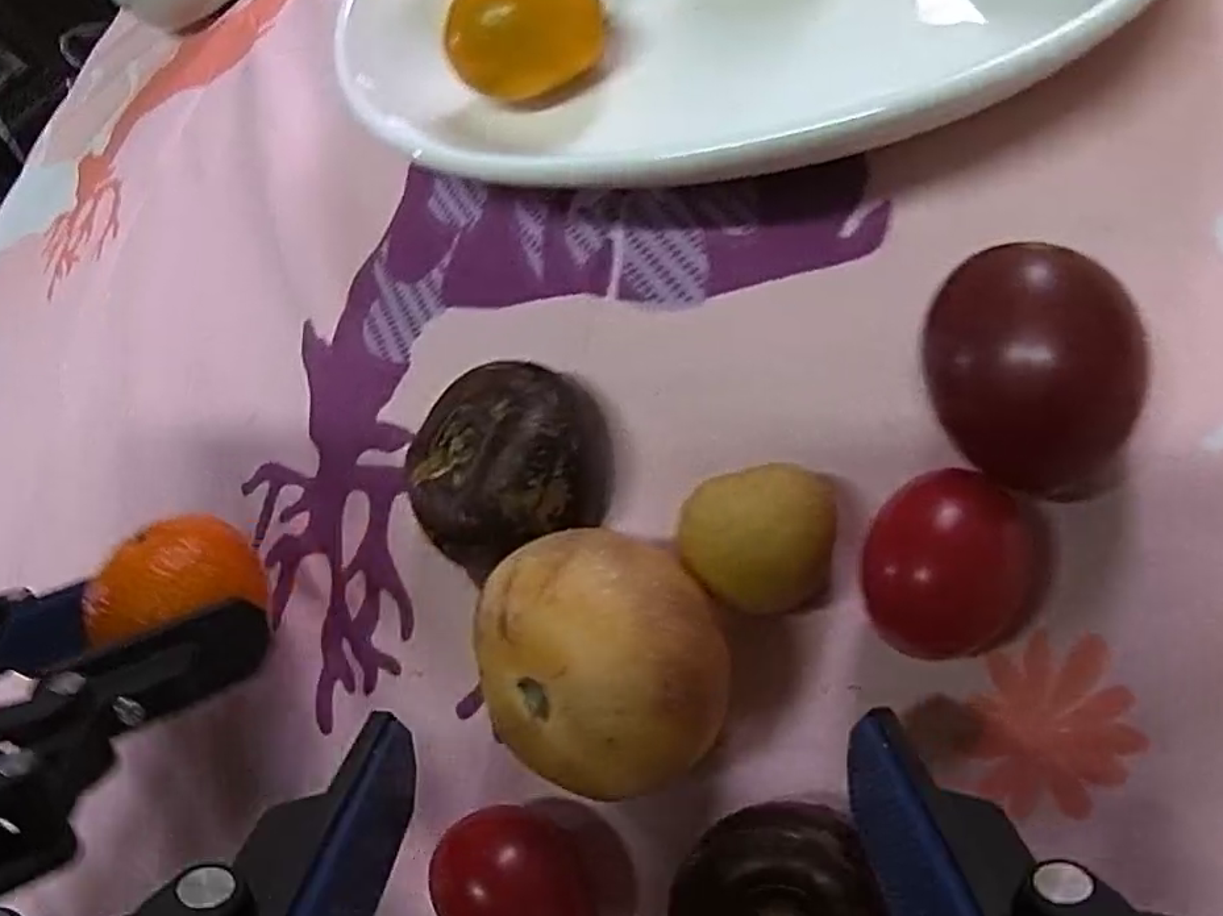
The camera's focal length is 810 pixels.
Prompt: Which side of the red cherry tomato @ (x=949, y=570) is the inner side, facing the small yellow fruit @ (x=760, y=529), in the image, left or right?
Response: left

Prompt: If the image's left-right axis were reversed, which side of the red cherry tomato @ (x=949, y=570) would the small yellow fruit @ (x=760, y=529) be on: right or left?
Response: right

